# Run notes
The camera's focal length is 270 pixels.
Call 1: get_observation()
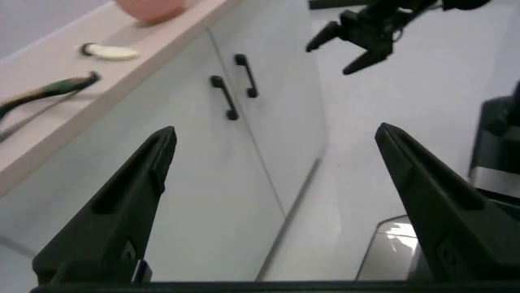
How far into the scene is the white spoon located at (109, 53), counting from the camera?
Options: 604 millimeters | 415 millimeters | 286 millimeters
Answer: 415 millimeters
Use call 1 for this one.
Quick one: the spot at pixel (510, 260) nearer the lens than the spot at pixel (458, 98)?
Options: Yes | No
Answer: Yes
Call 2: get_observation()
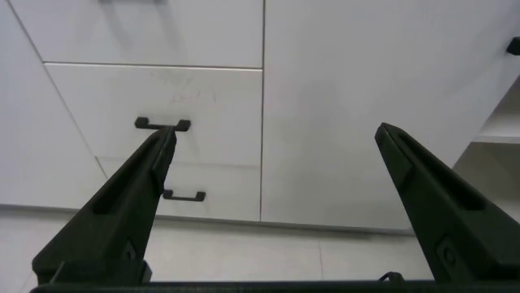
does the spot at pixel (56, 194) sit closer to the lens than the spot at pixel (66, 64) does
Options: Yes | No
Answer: No
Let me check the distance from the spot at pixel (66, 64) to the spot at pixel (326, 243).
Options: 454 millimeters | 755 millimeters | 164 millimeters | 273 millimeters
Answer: 755 millimeters
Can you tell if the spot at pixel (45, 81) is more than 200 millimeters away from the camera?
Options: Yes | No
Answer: Yes
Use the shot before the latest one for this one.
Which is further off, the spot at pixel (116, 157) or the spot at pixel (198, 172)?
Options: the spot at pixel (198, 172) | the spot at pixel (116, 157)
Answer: the spot at pixel (198, 172)
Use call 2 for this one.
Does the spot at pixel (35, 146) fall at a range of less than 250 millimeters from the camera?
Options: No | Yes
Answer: No
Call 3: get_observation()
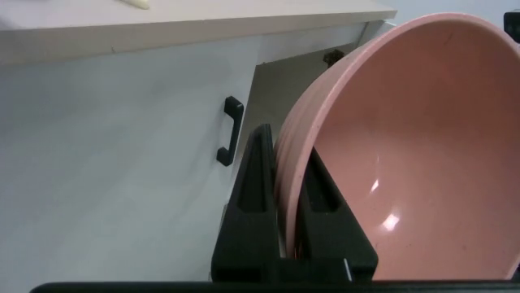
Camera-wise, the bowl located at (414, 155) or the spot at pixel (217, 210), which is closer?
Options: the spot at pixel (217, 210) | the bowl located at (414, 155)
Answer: the bowl located at (414, 155)
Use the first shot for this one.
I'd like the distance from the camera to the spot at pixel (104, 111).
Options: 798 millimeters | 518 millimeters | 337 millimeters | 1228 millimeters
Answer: 337 millimeters
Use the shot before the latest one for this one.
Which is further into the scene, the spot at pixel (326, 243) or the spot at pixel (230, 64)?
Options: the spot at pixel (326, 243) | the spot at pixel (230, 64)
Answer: the spot at pixel (326, 243)
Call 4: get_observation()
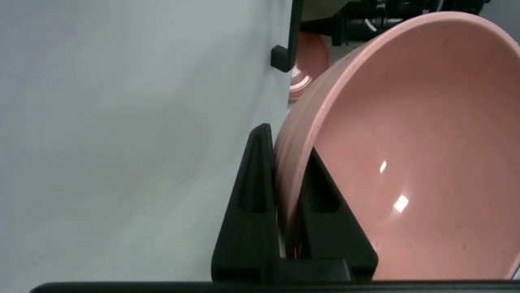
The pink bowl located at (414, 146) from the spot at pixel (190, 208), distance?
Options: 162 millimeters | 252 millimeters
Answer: 252 millimeters
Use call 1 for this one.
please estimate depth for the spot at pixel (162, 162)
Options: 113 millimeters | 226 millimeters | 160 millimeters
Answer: 113 millimeters
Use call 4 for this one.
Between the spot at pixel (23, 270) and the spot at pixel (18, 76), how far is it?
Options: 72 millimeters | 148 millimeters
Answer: 148 millimeters
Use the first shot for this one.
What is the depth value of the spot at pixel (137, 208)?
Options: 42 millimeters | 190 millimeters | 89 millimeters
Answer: 89 millimeters
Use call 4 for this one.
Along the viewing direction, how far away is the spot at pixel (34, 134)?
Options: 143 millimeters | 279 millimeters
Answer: 143 millimeters
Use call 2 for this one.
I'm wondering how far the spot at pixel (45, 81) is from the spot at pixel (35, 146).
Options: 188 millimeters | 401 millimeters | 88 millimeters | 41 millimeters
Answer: 188 millimeters
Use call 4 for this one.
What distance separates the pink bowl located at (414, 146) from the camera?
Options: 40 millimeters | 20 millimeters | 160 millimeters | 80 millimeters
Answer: 160 millimeters
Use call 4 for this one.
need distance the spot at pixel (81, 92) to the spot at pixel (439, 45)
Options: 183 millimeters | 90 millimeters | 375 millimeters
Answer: 183 millimeters
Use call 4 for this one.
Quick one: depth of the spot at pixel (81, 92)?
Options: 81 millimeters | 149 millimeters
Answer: 149 millimeters
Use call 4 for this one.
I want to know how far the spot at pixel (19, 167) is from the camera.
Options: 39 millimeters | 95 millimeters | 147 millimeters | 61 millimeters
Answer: 147 millimeters
